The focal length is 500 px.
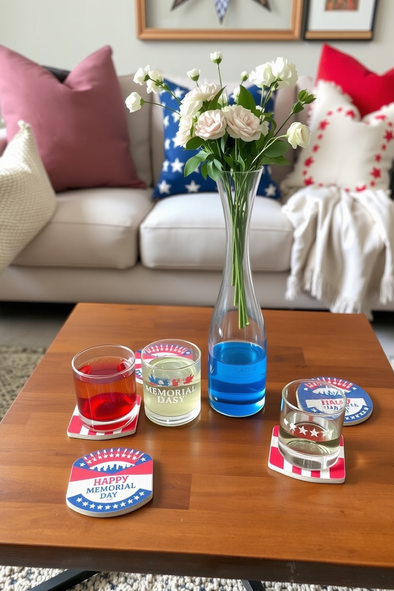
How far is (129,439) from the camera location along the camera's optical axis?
0.76 metres

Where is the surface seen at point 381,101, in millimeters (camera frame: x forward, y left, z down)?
(2076, -757, -800)

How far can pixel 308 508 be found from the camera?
64 centimetres

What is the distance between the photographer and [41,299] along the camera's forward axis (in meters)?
1.89

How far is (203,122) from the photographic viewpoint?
2.13 feet

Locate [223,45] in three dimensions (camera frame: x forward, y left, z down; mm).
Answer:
(2586, -137, -1279)

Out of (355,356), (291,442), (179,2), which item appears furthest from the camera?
(179,2)

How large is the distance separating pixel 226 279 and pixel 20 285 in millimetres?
1289

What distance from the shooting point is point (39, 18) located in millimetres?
2600

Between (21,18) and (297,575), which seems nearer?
(297,575)

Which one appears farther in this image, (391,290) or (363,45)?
(363,45)

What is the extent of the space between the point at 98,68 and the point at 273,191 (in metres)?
0.87

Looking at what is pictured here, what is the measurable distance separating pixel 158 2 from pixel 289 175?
1180mm

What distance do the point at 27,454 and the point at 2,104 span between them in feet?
5.51

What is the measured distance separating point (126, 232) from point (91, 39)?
4.76 feet

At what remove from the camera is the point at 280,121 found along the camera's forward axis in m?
2.14

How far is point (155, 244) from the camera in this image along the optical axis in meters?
1.76

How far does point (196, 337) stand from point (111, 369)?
0.92ft

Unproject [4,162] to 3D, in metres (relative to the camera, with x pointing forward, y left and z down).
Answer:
(1.72, 0.65, -0.45)

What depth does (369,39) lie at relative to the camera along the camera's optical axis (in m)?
2.52

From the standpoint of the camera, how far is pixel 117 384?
2.48 feet

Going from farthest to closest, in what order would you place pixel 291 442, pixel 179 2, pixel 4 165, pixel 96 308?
pixel 179 2 → pixel 4 165 → pixel 96 308 → pixel 291 442

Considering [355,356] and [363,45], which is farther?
[363,45]
